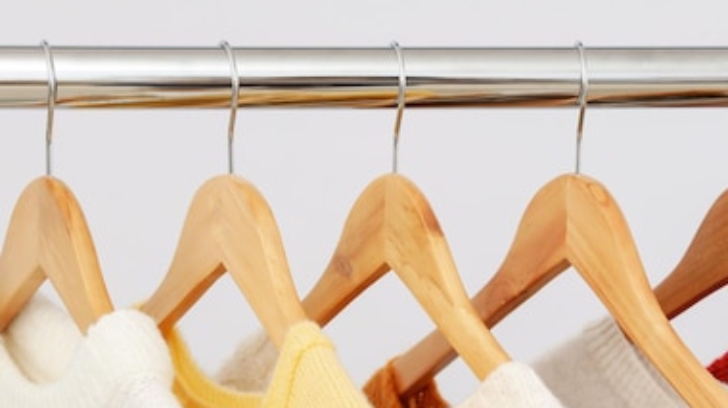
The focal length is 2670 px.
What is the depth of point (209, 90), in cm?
120.5
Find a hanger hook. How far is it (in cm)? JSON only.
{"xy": [50, 104], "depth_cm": 118.4}
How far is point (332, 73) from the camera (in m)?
1.218
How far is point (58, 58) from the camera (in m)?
1.185
